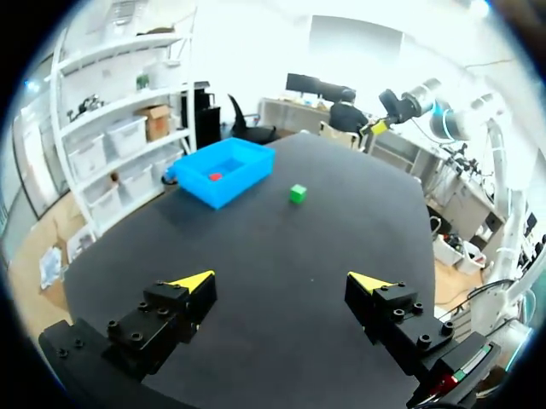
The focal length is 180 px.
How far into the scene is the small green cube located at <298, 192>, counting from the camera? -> 42 centimetres
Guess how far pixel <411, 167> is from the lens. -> 226 centimetres
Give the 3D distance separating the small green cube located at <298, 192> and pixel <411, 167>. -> 282 centimetres
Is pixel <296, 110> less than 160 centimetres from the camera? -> no
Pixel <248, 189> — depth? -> 45 centimetres
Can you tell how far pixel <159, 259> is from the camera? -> 25 centimetres
